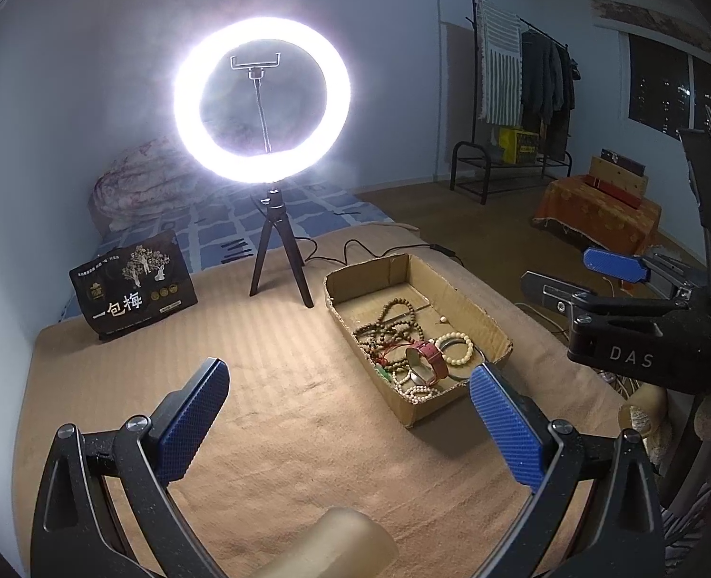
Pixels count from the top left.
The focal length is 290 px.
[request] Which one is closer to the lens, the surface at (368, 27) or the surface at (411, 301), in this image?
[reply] the surface at (411, 301)
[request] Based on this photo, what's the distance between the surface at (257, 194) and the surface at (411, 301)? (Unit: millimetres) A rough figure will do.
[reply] about 833 millimeters
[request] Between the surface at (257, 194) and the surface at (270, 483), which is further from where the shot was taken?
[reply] the surface at (257, 194)
